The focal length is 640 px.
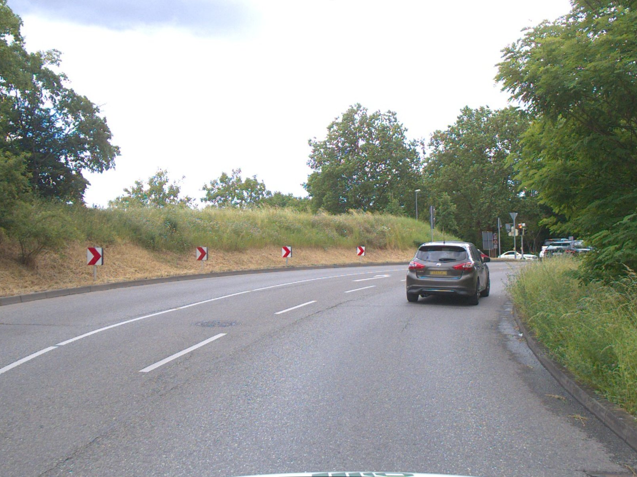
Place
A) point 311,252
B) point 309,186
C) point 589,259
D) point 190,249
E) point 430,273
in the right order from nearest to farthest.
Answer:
point 589,259, point 430,273, point 190,249, point 311,252, point 309,186

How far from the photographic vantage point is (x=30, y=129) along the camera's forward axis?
26520 millimetres

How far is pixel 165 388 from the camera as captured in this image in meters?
6.56

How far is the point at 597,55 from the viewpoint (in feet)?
24.5

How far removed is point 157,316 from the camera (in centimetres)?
1238

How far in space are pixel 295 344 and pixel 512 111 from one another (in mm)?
4458

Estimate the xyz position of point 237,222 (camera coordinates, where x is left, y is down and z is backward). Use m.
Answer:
(4.47, -0.85, -35.43)

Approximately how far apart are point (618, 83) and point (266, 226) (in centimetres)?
3015

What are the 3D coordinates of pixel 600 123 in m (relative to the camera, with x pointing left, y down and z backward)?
(-3.79, -1.48, -8.54)

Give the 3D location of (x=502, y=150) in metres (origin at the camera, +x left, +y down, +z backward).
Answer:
(-22.40, -10.26, -78.00)

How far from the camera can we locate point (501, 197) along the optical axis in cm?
7733

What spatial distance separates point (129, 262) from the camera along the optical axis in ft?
78.3

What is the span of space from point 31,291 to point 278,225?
23.1 m

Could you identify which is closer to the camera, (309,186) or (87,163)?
(87,163)

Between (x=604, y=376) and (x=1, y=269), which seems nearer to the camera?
(x=604, y=376)

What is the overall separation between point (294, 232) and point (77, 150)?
15.1 metres

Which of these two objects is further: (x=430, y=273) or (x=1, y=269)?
(x=1, y=269)

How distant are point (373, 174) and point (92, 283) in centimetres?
5648

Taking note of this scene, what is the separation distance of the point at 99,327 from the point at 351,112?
66.1m

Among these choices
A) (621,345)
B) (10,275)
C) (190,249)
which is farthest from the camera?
(190,249)

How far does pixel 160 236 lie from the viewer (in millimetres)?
27994

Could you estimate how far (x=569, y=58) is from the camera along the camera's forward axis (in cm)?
774

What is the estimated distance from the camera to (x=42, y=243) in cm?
1869
